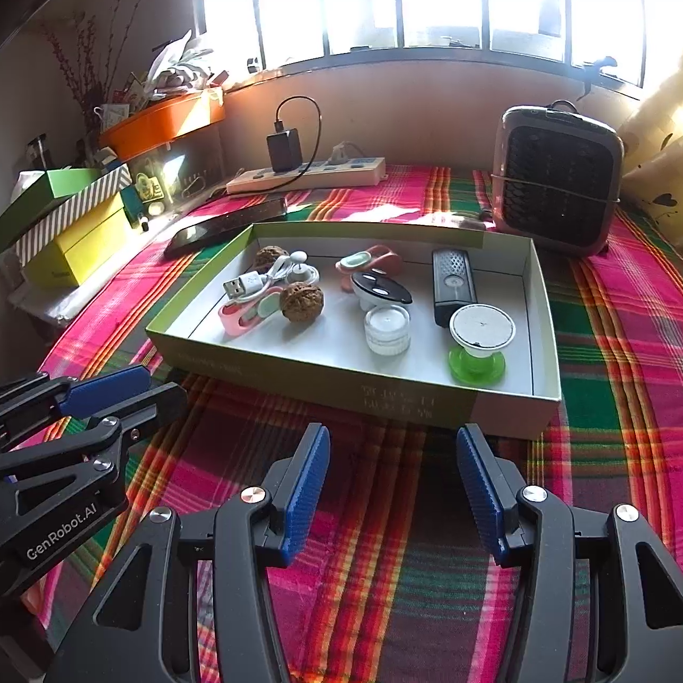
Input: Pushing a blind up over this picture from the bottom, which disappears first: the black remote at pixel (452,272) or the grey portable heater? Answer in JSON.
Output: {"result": "the black remote"}
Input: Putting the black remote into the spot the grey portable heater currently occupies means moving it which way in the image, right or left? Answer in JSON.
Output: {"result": "right"}
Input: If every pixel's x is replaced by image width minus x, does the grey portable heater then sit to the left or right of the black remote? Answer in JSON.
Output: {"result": "left"}
